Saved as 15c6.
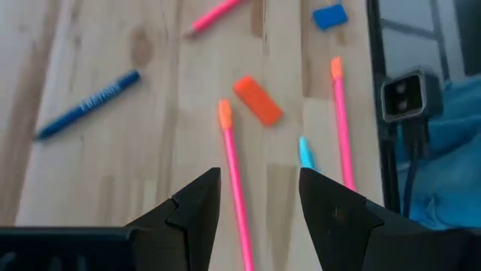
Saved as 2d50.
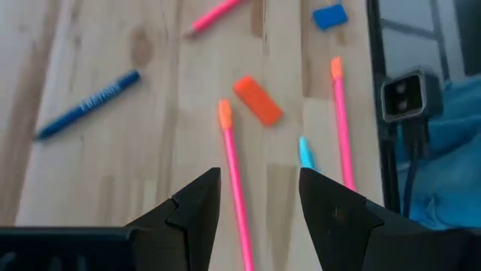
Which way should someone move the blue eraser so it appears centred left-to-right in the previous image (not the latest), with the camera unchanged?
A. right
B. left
B
